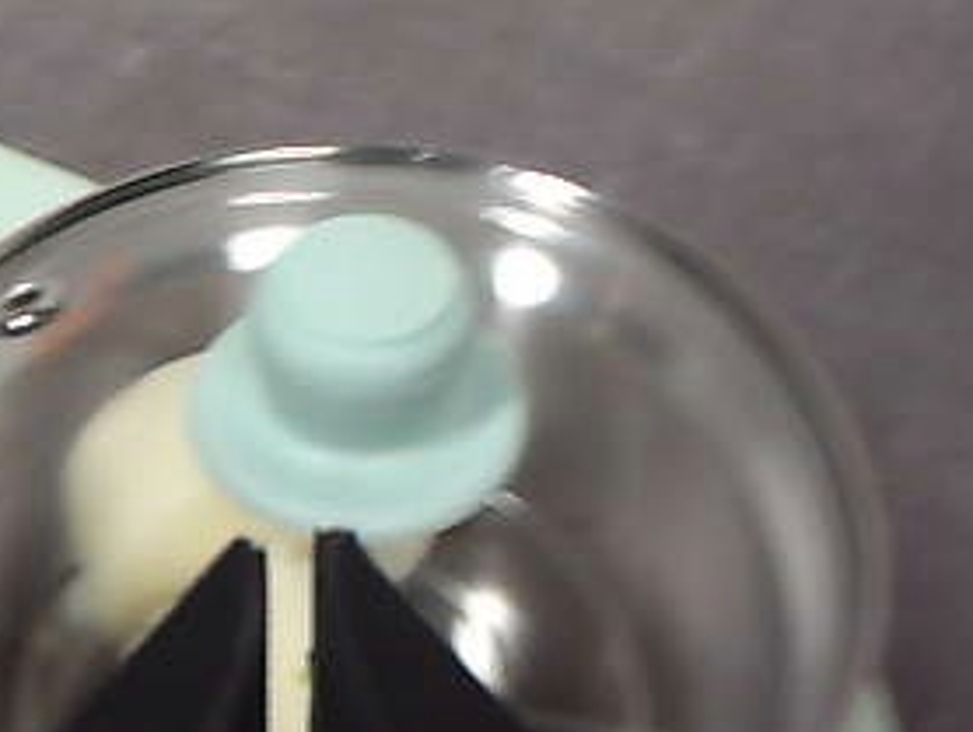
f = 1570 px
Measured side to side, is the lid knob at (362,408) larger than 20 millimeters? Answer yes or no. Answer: yes
